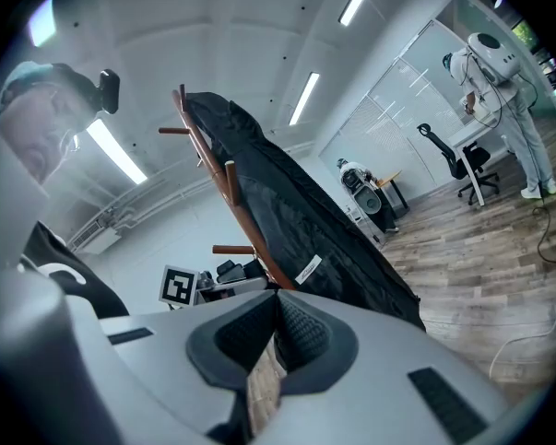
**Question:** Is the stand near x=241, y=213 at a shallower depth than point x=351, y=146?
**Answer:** yes

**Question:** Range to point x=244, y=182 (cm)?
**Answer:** Close to 27.8 centimeters.

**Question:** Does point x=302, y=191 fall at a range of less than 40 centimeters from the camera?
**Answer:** yes

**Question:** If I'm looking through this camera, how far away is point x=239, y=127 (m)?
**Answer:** Roughly 0.276 meters.

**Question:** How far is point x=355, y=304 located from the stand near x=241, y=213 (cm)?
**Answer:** Just about 28.8 centimeters.

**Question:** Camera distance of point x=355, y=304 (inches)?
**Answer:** It's roughly 8.1 inches from the lens.

